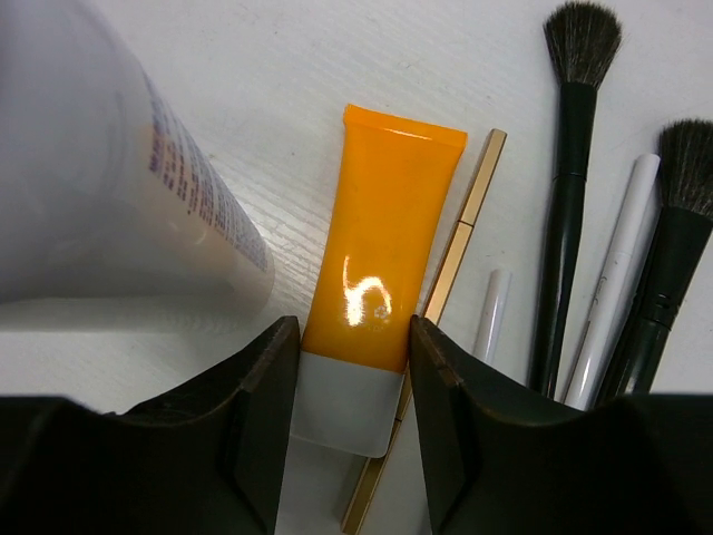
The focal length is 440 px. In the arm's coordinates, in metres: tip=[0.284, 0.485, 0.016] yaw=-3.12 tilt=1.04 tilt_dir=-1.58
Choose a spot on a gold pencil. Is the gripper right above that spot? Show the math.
Gold pencil: pixel (461, 235)
Where the gripper would land: (352, 327)
Gap right in the picture ≈ 0.040 m
Gap up in the picture ≈ 0.032 m
Picture right, in the arm's axes = (cos(yaw), sin(yaw)) = (cos(-3.12), sin(-3.12)) = (-1.000, -0.022)
Picture up, in the arm's axes = (-sin(yaw), cos(yaw)) = (0.022, -1.000)
Move = gap right × picture right + gap up × picture up = 0.040 × (-1.000, -0.022) + 0.032 × (0.022, -1.000) = (-0.039, -0.033) m
Target = tip + move = (0.284, 0.485) + (-0.039, -0.033) = (0.245, 0.452) m
Distance to move = √((-0.039)² + (-0.033)²) = 0.051 m
Lined up (within 0.02 m)? 0.051 ≥ 0.02, so no
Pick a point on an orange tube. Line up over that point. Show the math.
Orange tube: pixel (384, 235)
Where the gripper would land: (352, 327)
Gap right in the picture ≈ 0.011 m
Gap up in the picture ≈ 0.029 m
Picture right, in the arm's axes = (cos(yaw), sin(yaw)) = (cos(-3.12), sin(-3.12)) = (-1.000, -0.022)
Picture up, in the arm's axes = (-sin(yaw), cos(yaw)) = (0.022, -1.000)
Move = gap right × picture right + gap up × picture up = 0.011 × (-1.000, -0.022) + 0.029 × (0.022, -1.000) = (-0.010, -0.029) m
Target = tip + move = (0.284, 0.485) + (-0.010, -0.029) = (0.274, 0.456) m
Distance to move = √((-0.010)² + (-0.029)²) = 0.031 m
Lined up before the move (within 0.02 m)? 0.031 ≥ 0.02, so no
